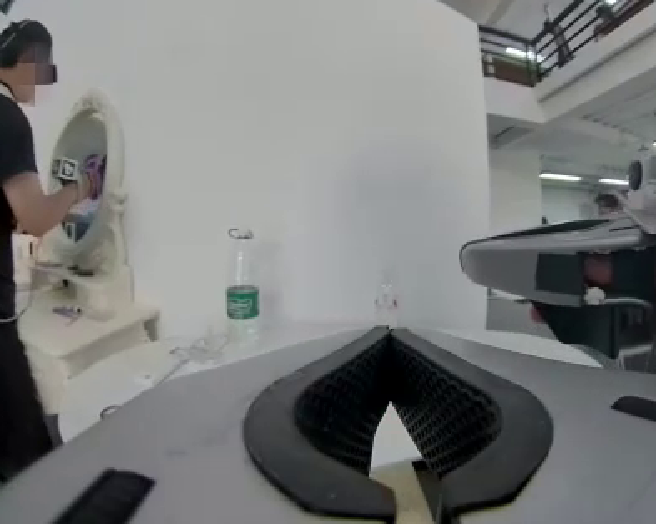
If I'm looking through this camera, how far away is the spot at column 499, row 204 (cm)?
325.3 centimeters

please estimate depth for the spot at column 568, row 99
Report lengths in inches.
58.5 inches

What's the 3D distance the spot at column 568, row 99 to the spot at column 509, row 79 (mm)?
859 millimeters

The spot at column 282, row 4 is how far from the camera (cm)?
70.7 centimeters

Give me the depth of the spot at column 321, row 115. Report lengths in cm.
76.7 centimeters

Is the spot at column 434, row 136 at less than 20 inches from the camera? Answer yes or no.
no

